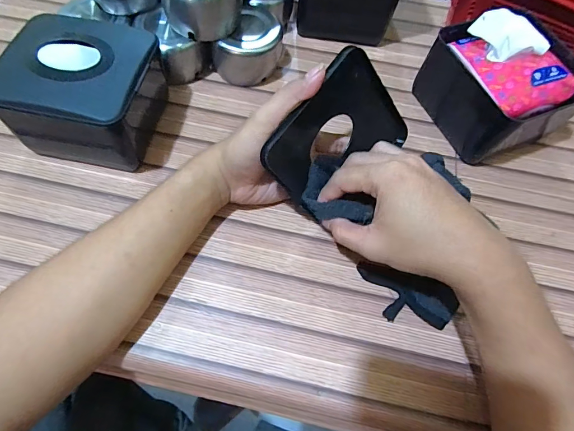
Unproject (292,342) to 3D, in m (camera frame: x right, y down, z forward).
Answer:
(0.004, 0.108, 0.306)

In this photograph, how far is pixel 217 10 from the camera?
14.13 inches

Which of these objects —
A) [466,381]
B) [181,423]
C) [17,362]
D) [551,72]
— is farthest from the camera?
[181,423]

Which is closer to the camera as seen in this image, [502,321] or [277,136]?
[502,321]

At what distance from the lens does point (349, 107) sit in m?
0.330

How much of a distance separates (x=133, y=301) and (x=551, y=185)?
0.433 m

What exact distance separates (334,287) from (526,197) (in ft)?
0.758

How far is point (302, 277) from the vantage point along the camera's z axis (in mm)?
330

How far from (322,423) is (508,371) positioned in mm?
158

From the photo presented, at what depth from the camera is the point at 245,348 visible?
0.972ft

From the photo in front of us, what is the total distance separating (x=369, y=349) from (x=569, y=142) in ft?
1.123

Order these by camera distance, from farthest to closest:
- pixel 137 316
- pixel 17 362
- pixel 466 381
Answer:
pixel 466 381 → pixel 137 316 → pixel 17 362

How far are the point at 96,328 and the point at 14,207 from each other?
171mm

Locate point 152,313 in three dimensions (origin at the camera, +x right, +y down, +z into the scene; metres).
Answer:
(-0.116, 0.083, 0.299)

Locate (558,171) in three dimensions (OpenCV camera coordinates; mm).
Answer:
(293, -48, 409)

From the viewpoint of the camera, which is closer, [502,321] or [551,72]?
[502,321]

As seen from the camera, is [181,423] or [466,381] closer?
[466,381]

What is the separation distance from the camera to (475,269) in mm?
245

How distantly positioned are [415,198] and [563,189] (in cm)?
24.8

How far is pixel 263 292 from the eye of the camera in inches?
12.62

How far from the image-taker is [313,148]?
14.06 inches

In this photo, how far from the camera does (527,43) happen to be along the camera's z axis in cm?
36.6

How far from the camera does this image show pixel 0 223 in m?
0.318
